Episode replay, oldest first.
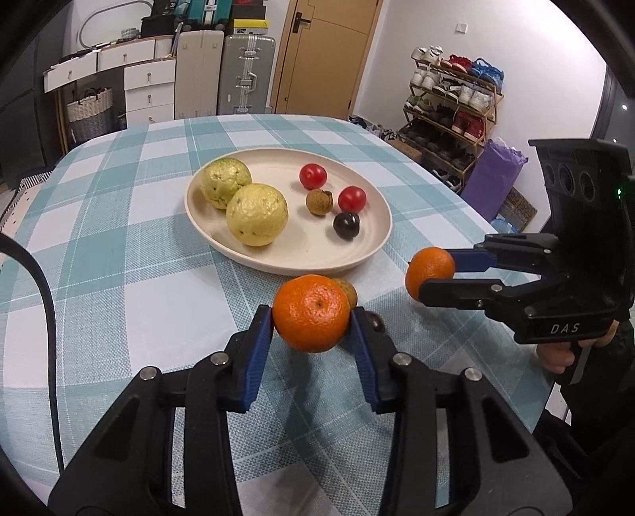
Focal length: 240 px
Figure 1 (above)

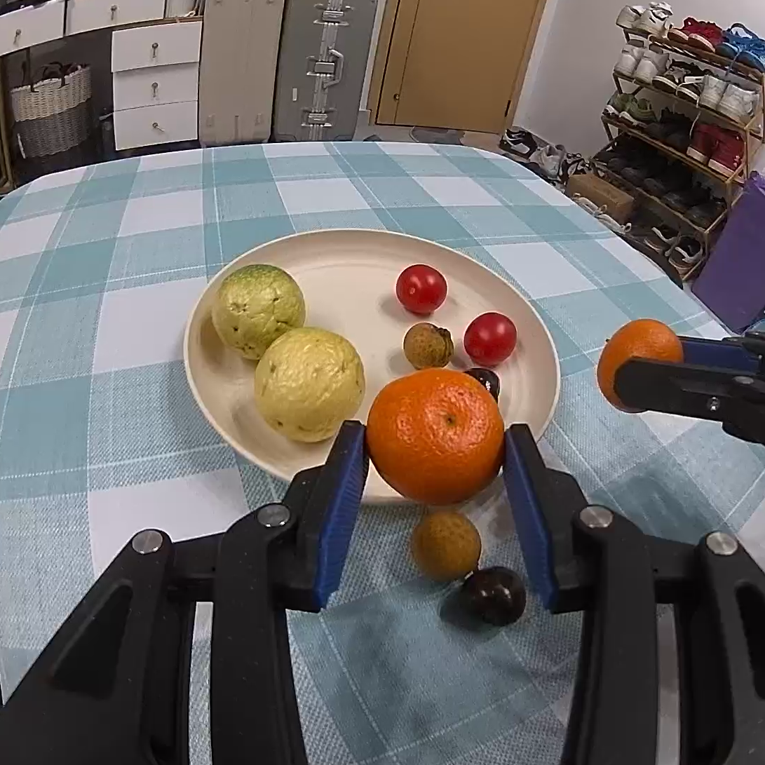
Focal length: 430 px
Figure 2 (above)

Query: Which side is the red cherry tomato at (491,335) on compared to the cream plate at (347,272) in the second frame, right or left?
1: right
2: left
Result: 1
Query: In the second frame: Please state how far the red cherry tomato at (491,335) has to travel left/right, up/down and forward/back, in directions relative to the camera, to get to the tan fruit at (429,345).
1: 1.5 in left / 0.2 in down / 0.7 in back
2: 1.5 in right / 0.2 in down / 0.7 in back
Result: 1
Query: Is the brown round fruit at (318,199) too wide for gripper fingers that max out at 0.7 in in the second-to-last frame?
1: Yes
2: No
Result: 1
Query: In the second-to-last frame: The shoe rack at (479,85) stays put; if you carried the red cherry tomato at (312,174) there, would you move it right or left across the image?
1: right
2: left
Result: 1
